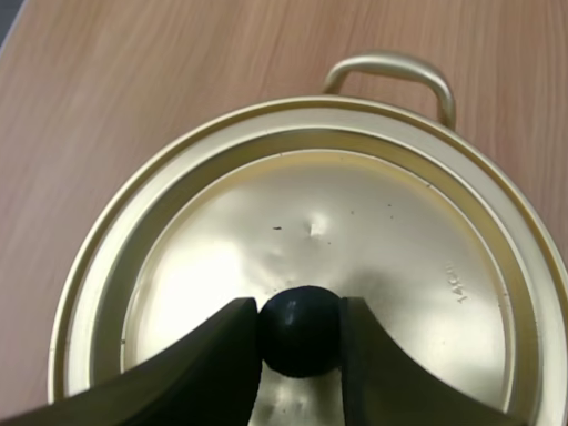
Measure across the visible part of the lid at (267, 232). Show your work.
True size ≈ 15.8 cm
Opposite edges: (104, 210), (566, 274)
Size in pixels = √((566 - 104)² + (274 - 210)²) = 466 px
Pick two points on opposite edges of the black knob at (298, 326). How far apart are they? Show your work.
True size ≈ 2.5 cm
Opposite edges: (298, 287), (298, 377)
Size in pixels = 377 - 287 = 90 px
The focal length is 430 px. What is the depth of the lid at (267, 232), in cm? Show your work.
Distance = focal length × true size / size in pixels = 430 × 15.8 / 466 = 14.6 cm
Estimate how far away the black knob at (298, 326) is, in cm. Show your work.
Distance = focal length × true size / size in pixels = 430 × 2.5 / 90 = 11.9 cm
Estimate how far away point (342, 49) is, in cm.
26.4
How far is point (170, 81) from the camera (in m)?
0.26
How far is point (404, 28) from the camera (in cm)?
26.7
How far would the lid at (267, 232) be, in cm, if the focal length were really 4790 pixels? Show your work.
Distance = focal length × true size / size in pixels = 4790 × 15.8 / 466 = 162.4 cm
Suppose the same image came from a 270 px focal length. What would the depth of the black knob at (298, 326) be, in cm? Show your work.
Distance = focal length × true size / size in pixels = 270 × 2.5 / 90 = 7.5 cm
